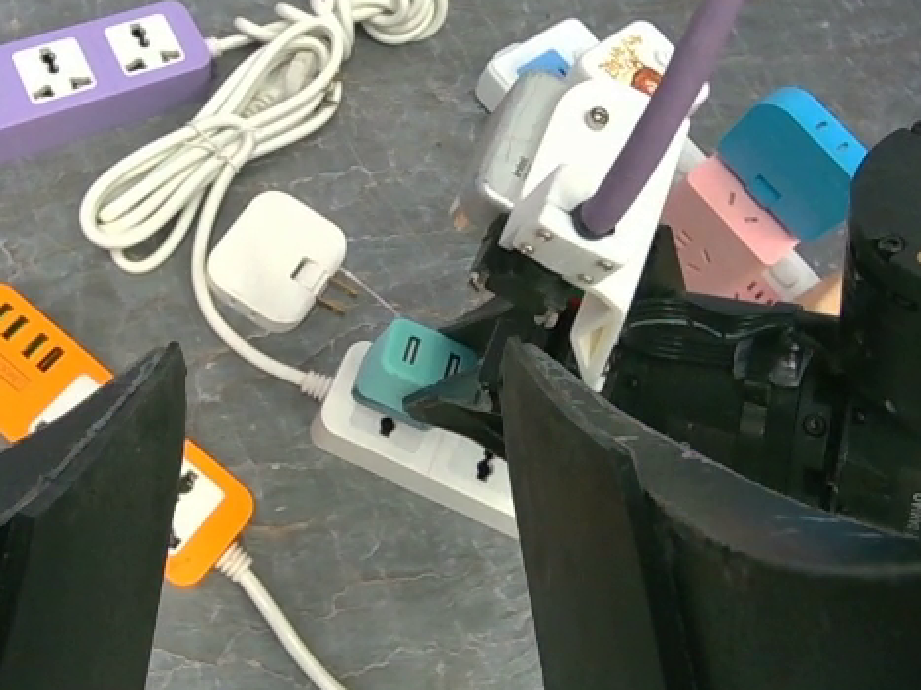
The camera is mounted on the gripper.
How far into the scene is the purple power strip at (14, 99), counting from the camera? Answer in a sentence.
The scene depth at the purple power strip at (14, 99) is 42.6 cm.
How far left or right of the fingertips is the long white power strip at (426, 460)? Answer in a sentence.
The side offset from the fingertips to the long white power strip at (426, 460) works out to 3.4 cm to the right.
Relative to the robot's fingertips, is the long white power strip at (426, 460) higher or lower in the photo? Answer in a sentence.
In the photo, the long white power strip at (426, 460) appears lower than the robot's fingertips.
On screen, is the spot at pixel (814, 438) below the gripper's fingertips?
Yes.
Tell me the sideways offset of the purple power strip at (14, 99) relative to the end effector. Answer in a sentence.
The off-center distance of the purple power strip at (14, 99) from the gripper centerline is 16.8 cm to the left.
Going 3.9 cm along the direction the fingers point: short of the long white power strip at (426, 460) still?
yes
